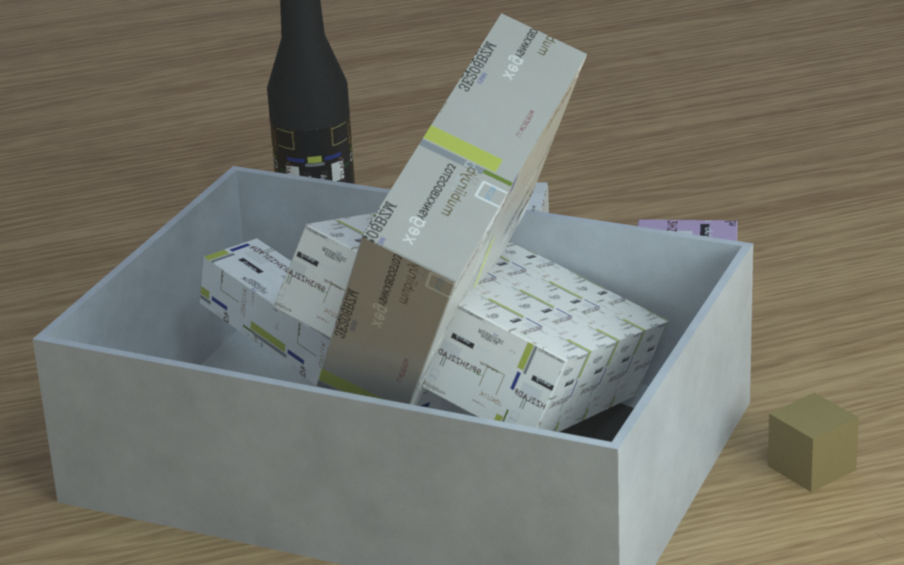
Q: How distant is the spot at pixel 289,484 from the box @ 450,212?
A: 0.7 ft.
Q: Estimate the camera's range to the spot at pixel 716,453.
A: 4.7 ft.
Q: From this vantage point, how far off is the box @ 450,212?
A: 4.1 ft.
